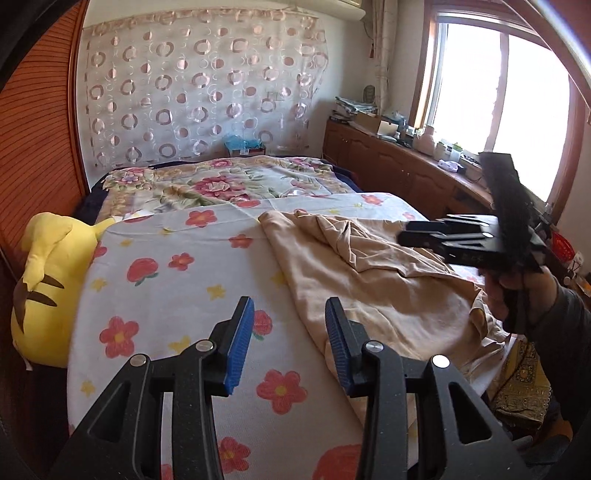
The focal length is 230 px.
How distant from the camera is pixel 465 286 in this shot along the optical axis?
9.74 inches

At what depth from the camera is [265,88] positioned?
162.5 cm

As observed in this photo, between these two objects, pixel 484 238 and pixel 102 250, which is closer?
pixel 484 238

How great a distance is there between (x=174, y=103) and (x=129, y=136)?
0.466 meters

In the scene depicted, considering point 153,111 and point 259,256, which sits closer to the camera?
point 259,256

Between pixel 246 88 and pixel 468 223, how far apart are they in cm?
199.3

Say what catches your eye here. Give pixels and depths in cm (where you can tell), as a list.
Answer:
- flower-print bed sheet (166, 280): 24.8 cm
- yellow plush toy (44, 280)
- crumpled beige garment (369, 280): 26.9 cm
- floral quilt (229, 181): 109.3 cm
- cluttered wooden sideboard (406, 166): 136.0 cm

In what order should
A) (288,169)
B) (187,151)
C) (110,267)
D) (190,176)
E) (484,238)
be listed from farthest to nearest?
(187,151) > (288,169) > (190,176) > (110,267) > (484,238)

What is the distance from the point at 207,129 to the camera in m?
1.678

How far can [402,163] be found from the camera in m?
1.384

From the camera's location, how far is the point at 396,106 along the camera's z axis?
163.0 cm

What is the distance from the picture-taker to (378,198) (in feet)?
1.679

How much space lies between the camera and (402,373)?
59 mm

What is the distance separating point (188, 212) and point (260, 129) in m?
1.801

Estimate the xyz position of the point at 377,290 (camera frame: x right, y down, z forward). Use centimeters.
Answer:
(10.7, 5.2, 26.0)

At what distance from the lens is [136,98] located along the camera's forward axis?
121.9cm

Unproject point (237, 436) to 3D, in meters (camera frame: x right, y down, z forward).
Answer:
(-0.042, 0.152, 0.134)

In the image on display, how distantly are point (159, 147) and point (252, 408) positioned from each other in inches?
80.51
